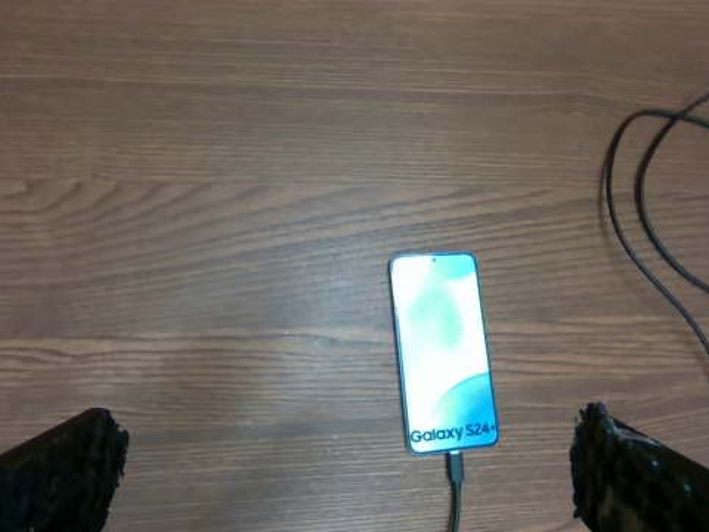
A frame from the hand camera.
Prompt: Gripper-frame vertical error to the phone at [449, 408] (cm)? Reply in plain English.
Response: The gripper's vertical error to the phone at [449, 408], expressed in its own frame, is 19.6 centimetres down.

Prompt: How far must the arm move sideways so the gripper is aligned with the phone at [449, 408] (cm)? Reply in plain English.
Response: For the phone at [449, 408]: 7.6 centimetres to the right.

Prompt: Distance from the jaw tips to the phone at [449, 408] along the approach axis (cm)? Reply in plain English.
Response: 22.2 centimetres or so.

